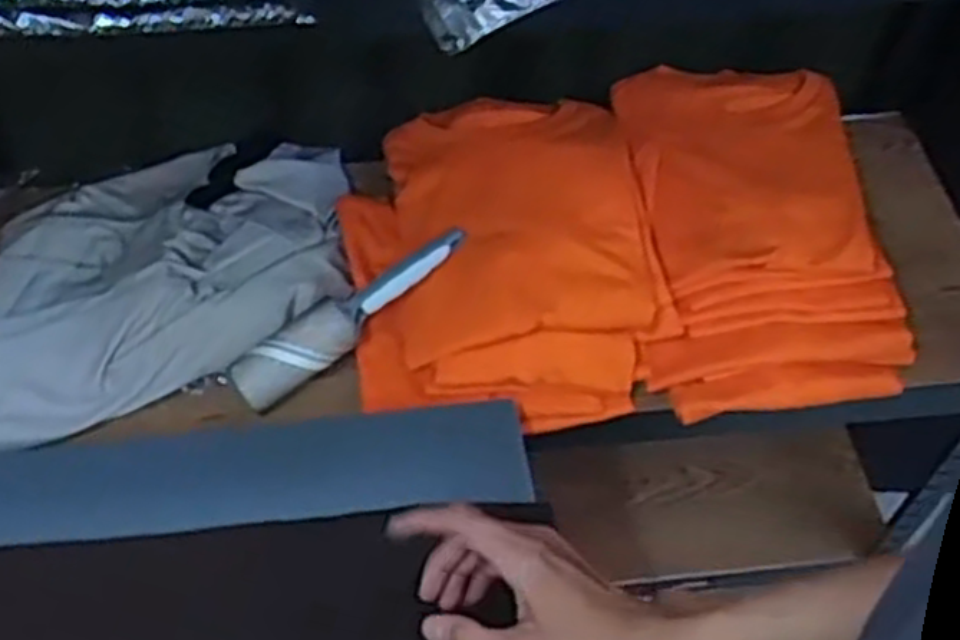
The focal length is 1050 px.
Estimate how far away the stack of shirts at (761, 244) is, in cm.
88.3
